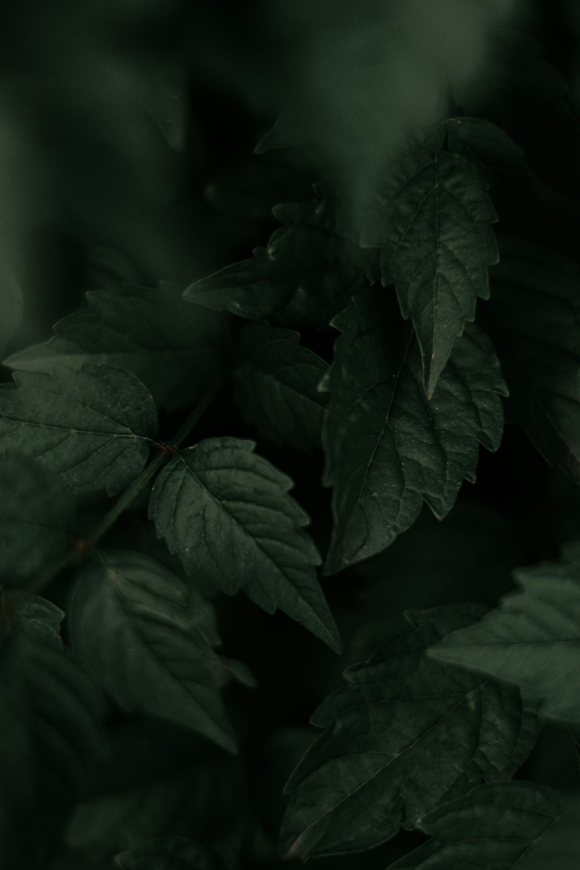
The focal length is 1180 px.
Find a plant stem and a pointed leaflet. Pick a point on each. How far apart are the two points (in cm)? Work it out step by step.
Plant stem: pixel (132, 489), depth ≈ 30.1 cm
Pointed leaflet: pixel (401, 426), depth ≈ 28.1 cm
Difference across the image ≈ 6.9 cm
Depth difference = 30.1 - 28.1 = 2.0 cm
Straight-line distance = sqrt(difference across the image^2 + depth difference^2) = sqrt(6.9^2 + 2.0^2) = 7.2 cm
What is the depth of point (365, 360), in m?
0.284
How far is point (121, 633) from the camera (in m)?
0.290
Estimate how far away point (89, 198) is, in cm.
31.2
